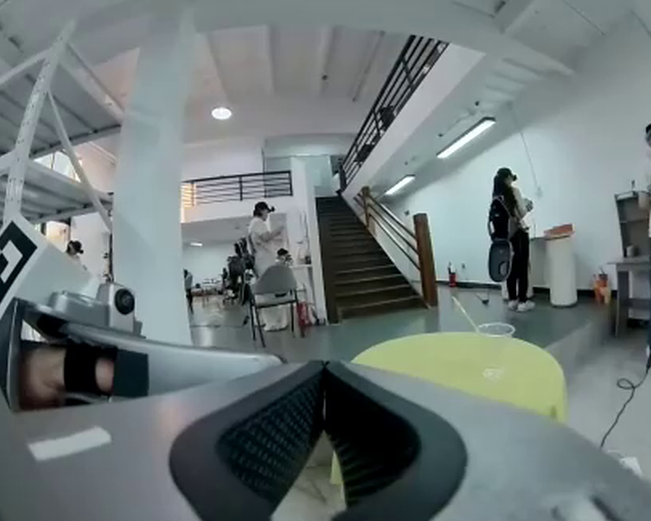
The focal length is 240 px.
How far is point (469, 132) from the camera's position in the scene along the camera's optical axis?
2.585 m

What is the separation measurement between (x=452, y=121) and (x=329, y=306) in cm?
307.5

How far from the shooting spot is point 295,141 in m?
7.109

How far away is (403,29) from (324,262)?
7.941 feet

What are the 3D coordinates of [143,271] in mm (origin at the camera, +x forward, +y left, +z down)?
(820, 710, 53)

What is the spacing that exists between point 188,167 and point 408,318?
23.924ft

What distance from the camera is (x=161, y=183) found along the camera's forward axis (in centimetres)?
88.0

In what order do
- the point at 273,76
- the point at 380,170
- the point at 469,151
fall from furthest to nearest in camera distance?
1. the point at 273,76
2. the point at 380,170
3. the point at 469,151

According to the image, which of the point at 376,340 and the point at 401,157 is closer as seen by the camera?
the point at 376,340

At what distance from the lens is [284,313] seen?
9.470ft

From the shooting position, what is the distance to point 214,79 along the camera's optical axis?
5.335 meters

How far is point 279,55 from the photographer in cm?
491.5

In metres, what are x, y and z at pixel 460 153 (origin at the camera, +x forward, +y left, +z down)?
(3.604, -2.347, -1.830)

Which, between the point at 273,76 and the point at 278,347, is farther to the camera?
the point at 273,76

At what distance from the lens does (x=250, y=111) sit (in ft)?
21.544

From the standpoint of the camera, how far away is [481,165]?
321.2 cm

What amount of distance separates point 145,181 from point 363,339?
2.096 m
